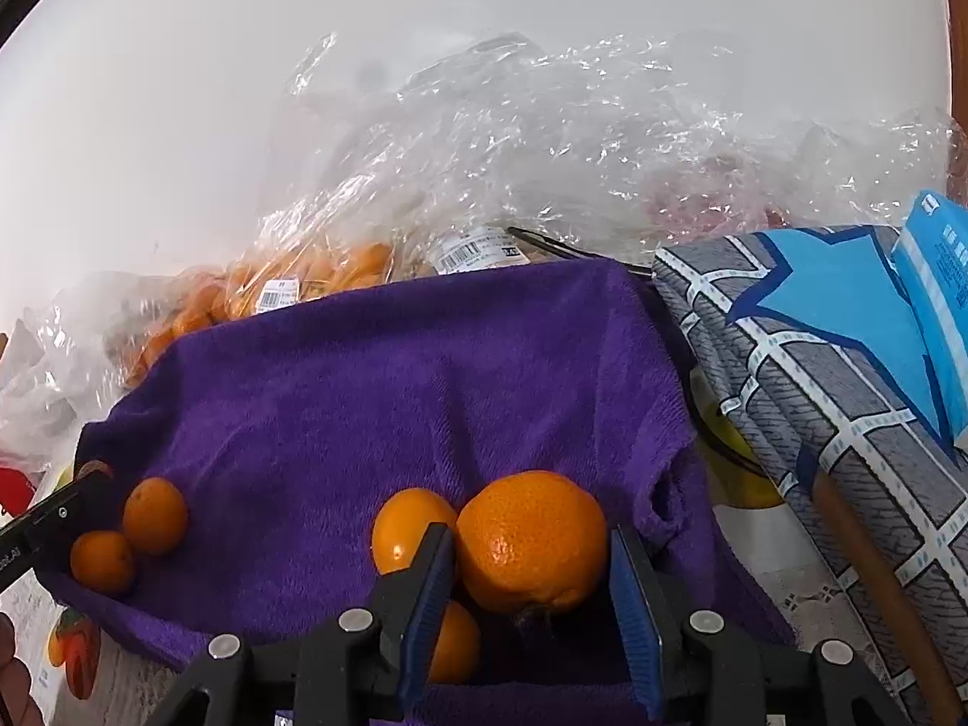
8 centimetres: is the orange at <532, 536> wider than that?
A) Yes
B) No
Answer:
B) No
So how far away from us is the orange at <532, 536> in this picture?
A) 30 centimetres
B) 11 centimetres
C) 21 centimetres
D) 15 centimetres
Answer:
B) 11 centimetres
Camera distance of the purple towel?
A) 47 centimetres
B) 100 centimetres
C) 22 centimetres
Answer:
C) 22 centimetres
